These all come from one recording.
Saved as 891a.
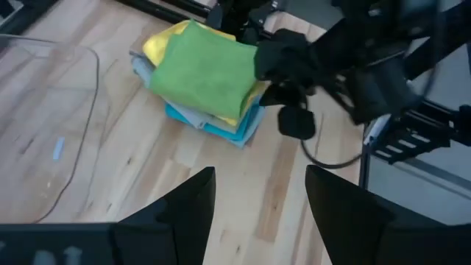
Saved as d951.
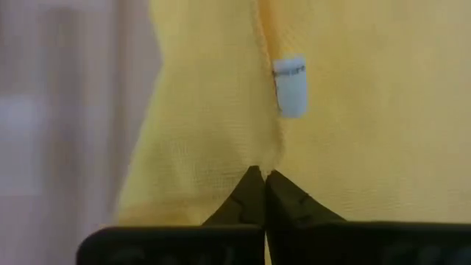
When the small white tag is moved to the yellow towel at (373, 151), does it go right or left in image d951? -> right
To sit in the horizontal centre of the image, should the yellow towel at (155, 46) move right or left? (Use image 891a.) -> right
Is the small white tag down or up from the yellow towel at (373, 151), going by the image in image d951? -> up
